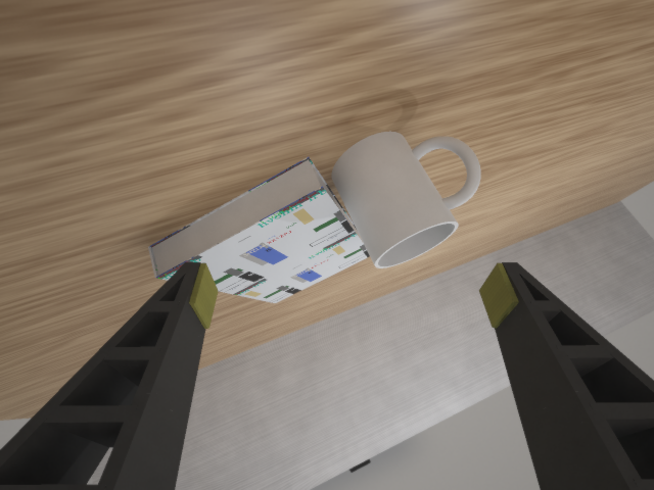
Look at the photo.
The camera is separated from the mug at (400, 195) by 0.247 m.
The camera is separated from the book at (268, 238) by 0.288 m.
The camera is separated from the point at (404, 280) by 0.901 m.
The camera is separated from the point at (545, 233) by 1.137 m.
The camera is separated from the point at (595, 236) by 1.150 m.
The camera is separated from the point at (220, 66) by 0.167 m.
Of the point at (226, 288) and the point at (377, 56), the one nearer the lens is the point at (377, 56).
